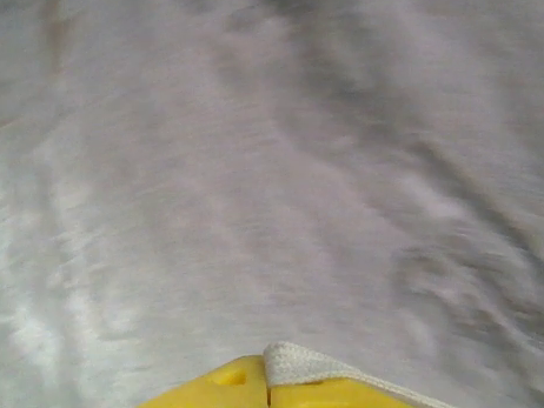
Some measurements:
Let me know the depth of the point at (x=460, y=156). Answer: 23.8cm, roughly.
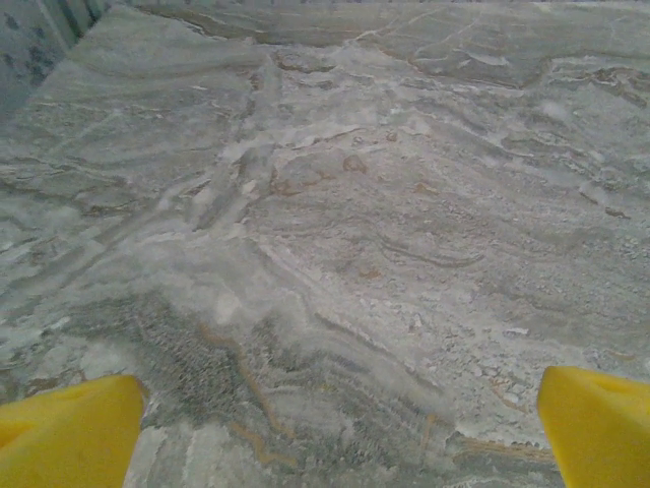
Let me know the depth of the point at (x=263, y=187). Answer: 22.2cm, roughly.
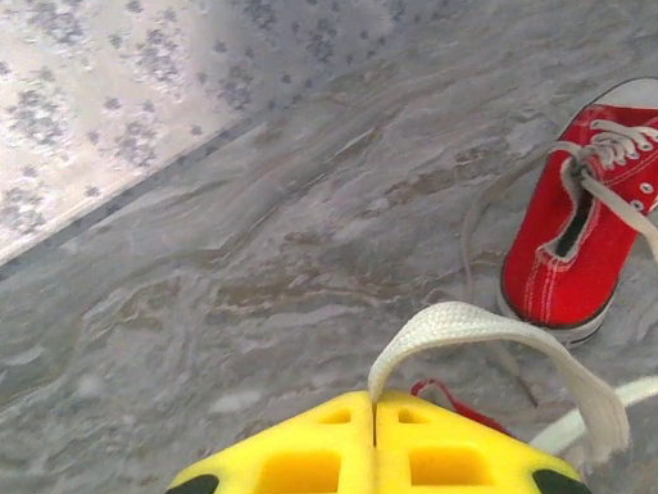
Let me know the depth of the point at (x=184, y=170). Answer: 50.8cm, roughly.
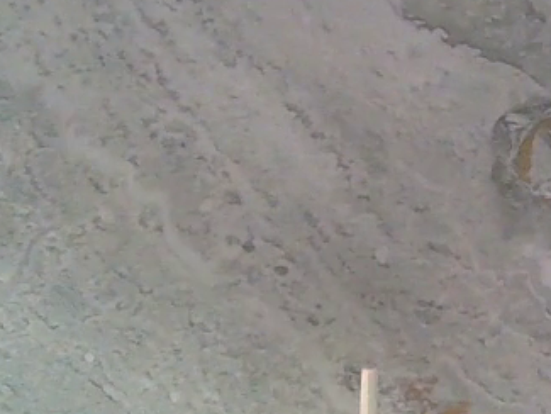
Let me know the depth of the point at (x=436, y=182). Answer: 13.6cm, roughly.
